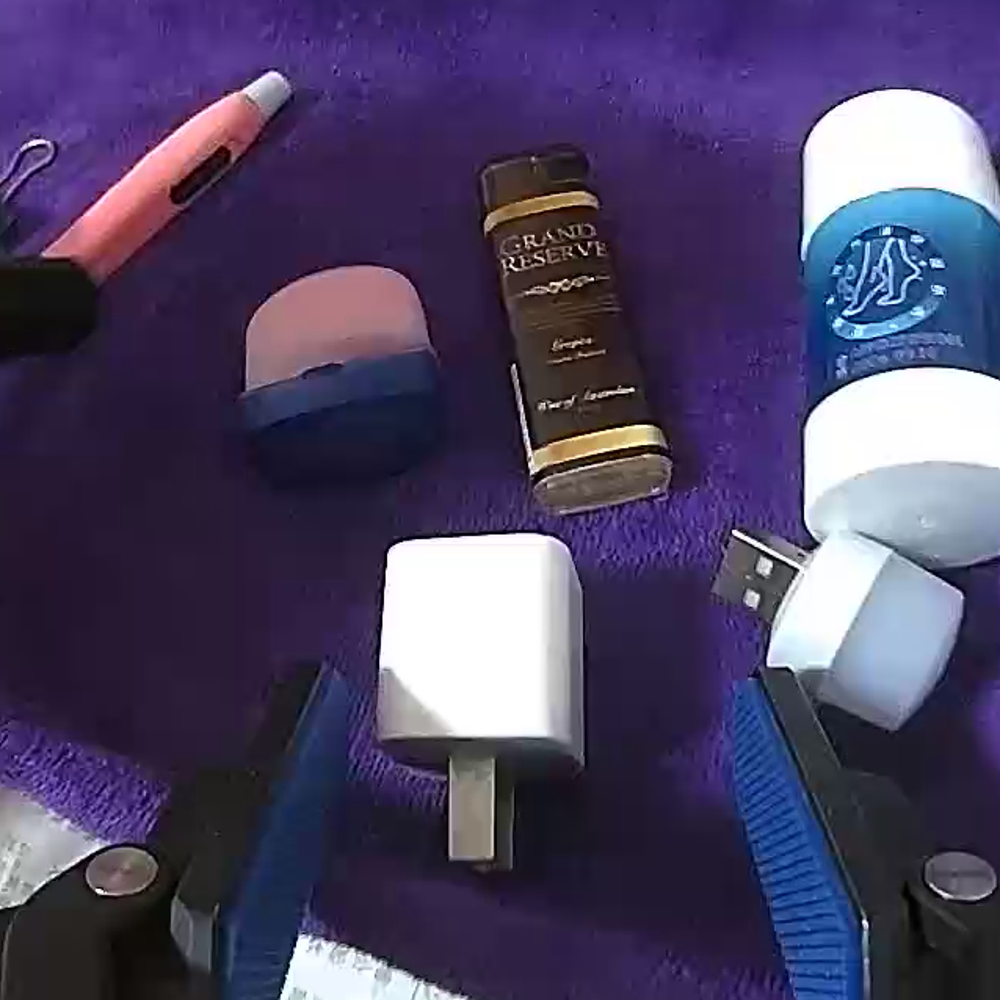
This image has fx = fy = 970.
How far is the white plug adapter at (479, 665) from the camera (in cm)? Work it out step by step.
True size ≈ 4.4 cm
Edges: (479, 536), (479, 865)
Size in pixels = 865 - 536 = 329 px
Depth = focal length × true size / size in pixels = 970 × 4.4 / 329 = 13.0 cm
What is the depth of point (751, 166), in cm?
19.3
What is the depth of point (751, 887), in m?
0.12
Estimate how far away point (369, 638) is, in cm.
15.4
